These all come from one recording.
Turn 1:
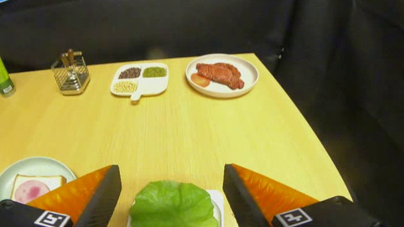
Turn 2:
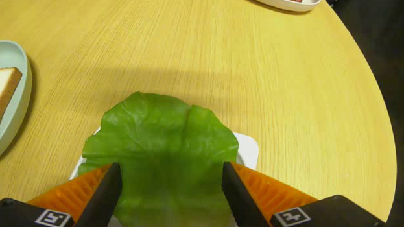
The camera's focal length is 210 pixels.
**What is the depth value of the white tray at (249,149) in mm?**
Approximately 190mm.

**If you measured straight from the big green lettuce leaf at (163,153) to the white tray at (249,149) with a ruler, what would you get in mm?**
Approximately 79mm.

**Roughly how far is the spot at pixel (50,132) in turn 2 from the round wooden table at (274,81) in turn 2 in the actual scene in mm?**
Approximately 258mm.

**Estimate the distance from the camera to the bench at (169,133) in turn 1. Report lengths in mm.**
Approximately 429mm.

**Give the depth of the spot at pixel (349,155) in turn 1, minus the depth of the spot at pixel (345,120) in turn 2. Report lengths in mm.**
506mm.

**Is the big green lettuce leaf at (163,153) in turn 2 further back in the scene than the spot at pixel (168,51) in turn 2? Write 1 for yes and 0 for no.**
0

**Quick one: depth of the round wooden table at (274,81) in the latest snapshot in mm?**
Approximately 242mm.

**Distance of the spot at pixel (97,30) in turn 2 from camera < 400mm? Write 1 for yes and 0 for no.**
1

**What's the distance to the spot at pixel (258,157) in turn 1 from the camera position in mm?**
Approximately 385mm.

